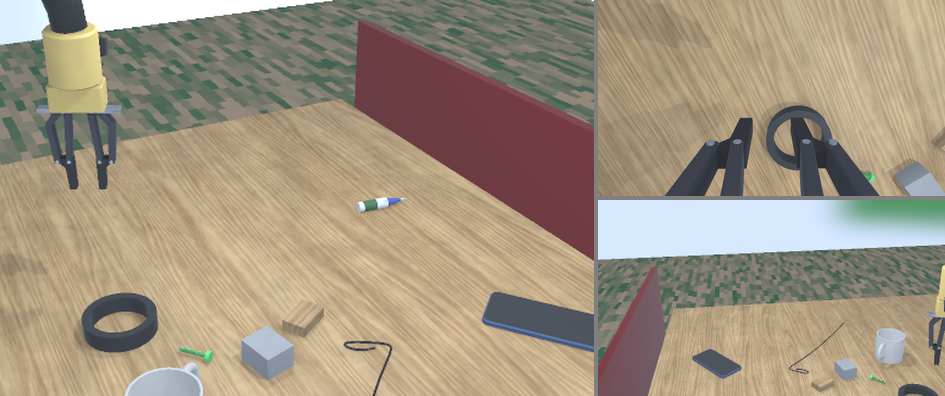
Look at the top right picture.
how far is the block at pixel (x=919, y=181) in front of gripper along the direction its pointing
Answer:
Estimated 0.126 meters.
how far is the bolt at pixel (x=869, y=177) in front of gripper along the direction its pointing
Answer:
Estimated 0.149 meters.
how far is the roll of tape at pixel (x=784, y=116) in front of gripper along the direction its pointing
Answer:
Estimated 0.143 meters.
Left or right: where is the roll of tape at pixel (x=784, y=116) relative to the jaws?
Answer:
The answer is right.
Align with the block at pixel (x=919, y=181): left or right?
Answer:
The answer is right.
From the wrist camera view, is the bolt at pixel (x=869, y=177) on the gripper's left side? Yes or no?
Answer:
No.
